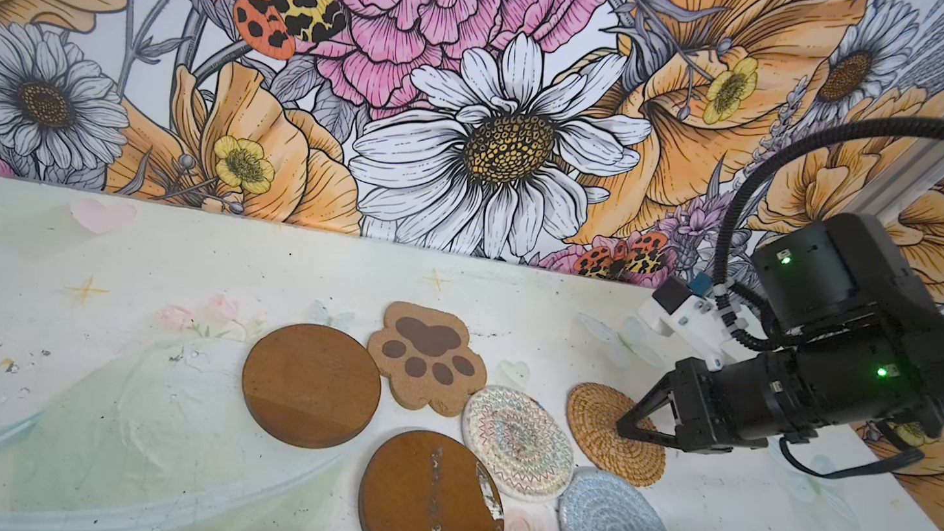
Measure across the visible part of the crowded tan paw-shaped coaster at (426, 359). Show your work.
Real size ≈ 12.9 cm
Opposite edges: (396, 302), (459, 414)
Apparent size = √((459 - 396)² + (414 - 302)²) = 129 px
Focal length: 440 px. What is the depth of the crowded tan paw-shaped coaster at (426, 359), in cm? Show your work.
Distance = focal length × real size / apparent size = 440 × 12.9 / 129 = 44.0 cm
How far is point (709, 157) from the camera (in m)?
0.548
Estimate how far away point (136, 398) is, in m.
0.308
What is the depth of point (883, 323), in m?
0.280
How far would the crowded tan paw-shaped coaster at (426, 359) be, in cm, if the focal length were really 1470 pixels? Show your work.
Distance = focal length × real size / apparent size = 1470 × 12.9 / 129 = 147.0 cm
